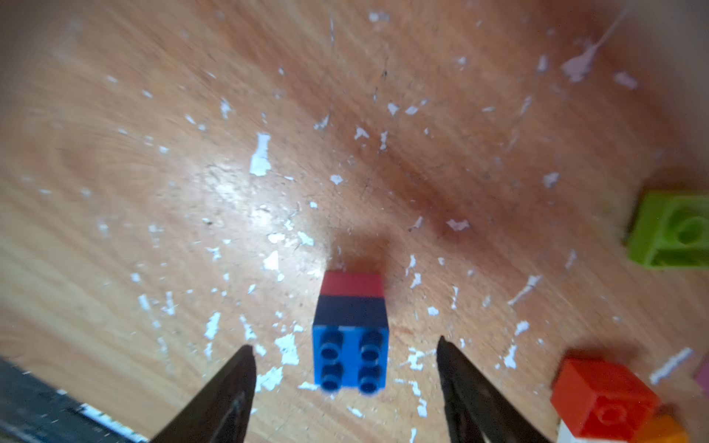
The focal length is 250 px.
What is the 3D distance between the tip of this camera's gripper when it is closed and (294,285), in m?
0.06

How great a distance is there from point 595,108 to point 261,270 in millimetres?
172

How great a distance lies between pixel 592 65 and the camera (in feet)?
0.33

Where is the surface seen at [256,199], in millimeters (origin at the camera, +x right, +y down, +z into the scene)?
(-46, -8, 126)

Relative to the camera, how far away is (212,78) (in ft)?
0.36

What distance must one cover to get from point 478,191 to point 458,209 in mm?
12

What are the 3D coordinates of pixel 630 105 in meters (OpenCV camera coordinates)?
(0.119, -0.043, 0.103)

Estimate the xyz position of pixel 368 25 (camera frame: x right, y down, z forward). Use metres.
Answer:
(0.009, -0.071, 0.100)

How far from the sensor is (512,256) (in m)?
0.13

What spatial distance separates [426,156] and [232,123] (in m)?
0.09

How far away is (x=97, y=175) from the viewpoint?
12.6 centimetres

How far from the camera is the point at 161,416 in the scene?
183 millimetres

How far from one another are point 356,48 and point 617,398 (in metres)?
0.20

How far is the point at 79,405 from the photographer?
0.19 meters

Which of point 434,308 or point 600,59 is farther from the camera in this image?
point 434,308

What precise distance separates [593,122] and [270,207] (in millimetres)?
150

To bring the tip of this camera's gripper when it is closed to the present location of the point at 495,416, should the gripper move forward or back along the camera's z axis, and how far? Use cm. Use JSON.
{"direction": "back", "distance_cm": 3.3}

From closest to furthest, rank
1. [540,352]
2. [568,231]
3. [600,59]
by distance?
[600,59] → [568,231] → [540,352]

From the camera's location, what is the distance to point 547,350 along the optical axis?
145 mm

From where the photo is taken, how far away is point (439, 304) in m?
0.14

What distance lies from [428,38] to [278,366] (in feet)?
0.61

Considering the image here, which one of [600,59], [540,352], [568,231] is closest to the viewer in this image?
[600,59]

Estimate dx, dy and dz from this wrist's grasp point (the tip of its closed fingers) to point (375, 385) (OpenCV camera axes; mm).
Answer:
(12, 19, 13)

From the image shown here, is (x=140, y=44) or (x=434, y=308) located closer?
(x=140, y=44)

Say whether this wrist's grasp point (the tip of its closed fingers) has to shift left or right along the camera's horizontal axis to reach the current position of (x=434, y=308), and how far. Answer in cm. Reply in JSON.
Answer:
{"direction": "right", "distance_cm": 4.9}

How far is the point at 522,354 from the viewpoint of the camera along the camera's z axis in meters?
0.15

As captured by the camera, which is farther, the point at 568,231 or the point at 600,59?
the point at 568,231
